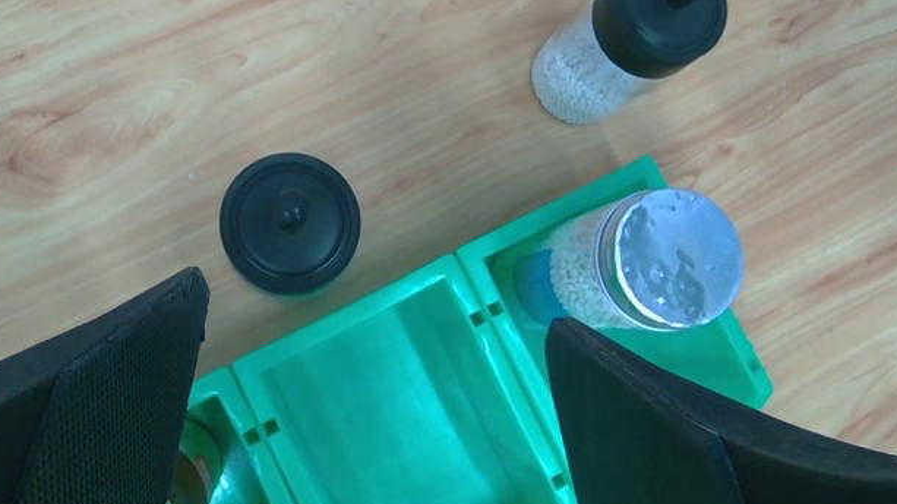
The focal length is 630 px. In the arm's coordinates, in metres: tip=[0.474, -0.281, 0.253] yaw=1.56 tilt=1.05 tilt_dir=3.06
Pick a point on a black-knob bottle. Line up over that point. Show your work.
Black-knob bottle: pixel (290, 220)
Going straight down, the gripper lands at: (335, 332)
Error right in the picture: about -0.023 m
Error up in the picture: about 0.047 m
Picture right, in the arm's axes = (cos(yaw), sin(yaw)) = (cos(1.56), sin(1.56)) = (0.011, 1.000)
Picture up, in the arm's axes = (-sin(yaw), cos(yaw)) = (-1.000, 0.011)
Move = error right * picture right + error up * picture up = -0.023 * (0.011, 1.000) + 0.047 * (-1.000, 0.011) = (-0.047, -0.022) m
Target = tip + move = (0.474, -0.281) + (-0.047, -0.022) = (0.427, -0.303) m
Length of the move = sqrt((-0.047)^2 + (-0.022)^2) = 0.052 m
Lined up already (within 0.02 m)? 0.052 >= 0.02, so no
